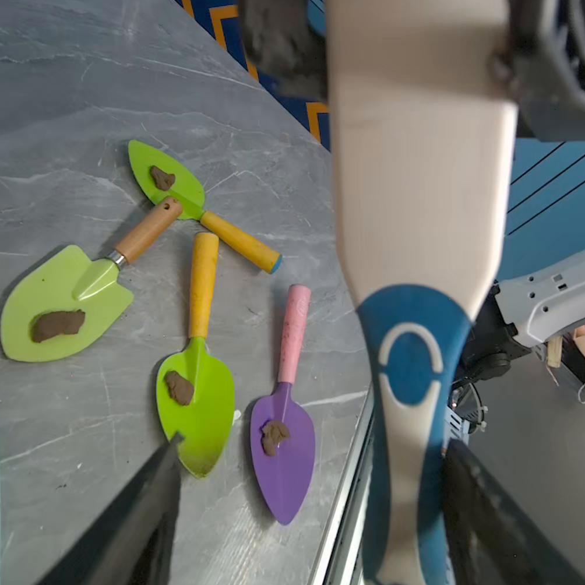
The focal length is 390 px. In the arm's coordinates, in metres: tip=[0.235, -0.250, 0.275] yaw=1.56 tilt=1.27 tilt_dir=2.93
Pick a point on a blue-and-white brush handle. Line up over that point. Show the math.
Blue-and-white brush handle: at (415, 259)
Where the gripper would land: (314, 461)
Offset right in the picture: about -0.009 m (measured parallel to the ground, though from here the point appears right of the landing spot)
Offset up in the picture: about 0.021 m
Picture right, in the arm's axes = (cos(yaw), sin(yaw)) = (cos(1.56), sin(1.56)) = (0.011, 1.000)
Picture up, in the arm's axes = (-sin(yaw), cos(yaw)) = (-1.000, 0.011)
Move = offset right * picture right + offset up * picture up = -0.009 * (0.011, 1.000) + 0.021 * (-1.000, 0.011) = (-0.021, -0.009) m
New position = tip + move = (0.235, -0.250) + (-0.021, -0.009) = (0.214, -0.259) m
Length of the move = sqrt((-0.021)^2 + (-0.009)^2) = 0.023 m
Lined up already (within 0.02 m)? 0.023 >= 0.02, so no
